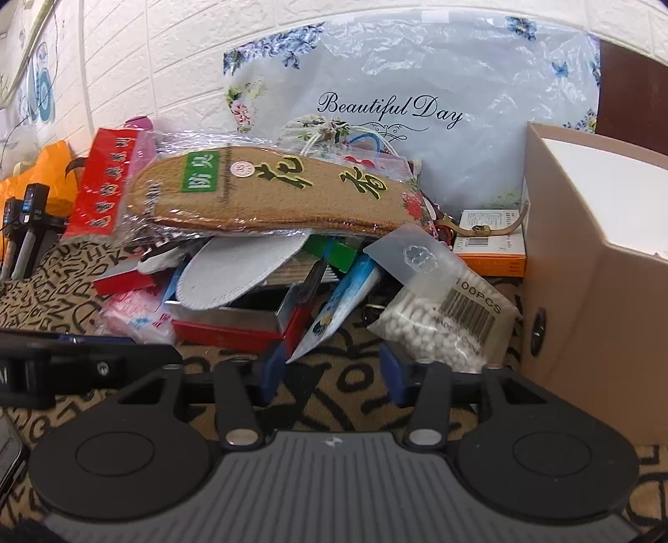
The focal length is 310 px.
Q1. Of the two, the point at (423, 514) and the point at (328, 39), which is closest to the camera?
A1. The point at (423, 514) sits closer.

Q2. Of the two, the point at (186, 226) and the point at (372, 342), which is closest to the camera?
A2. The point at (186, 226) sits closer.

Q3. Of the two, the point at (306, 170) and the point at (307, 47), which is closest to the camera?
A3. The point at (306, 170) sits closer.

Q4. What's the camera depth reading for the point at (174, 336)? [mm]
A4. The camera is 219 mm from the point at (174, 336).

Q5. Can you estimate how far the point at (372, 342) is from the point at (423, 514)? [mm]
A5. Best guess: 166 mm.

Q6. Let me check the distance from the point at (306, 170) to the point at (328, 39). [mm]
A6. 215 mm or so.

